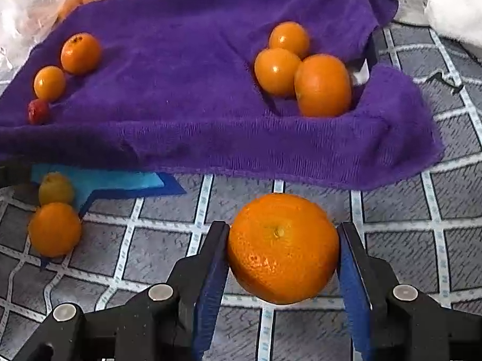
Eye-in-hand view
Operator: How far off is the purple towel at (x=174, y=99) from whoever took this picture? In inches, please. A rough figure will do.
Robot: Estimated at 9 inches.
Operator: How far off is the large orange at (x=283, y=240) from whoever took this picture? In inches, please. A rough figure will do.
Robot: That's 4 inches.
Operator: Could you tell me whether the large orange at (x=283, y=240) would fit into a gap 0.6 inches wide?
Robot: No
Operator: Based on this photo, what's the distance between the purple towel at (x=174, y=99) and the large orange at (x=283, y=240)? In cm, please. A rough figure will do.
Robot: About 17 centimetres apart.
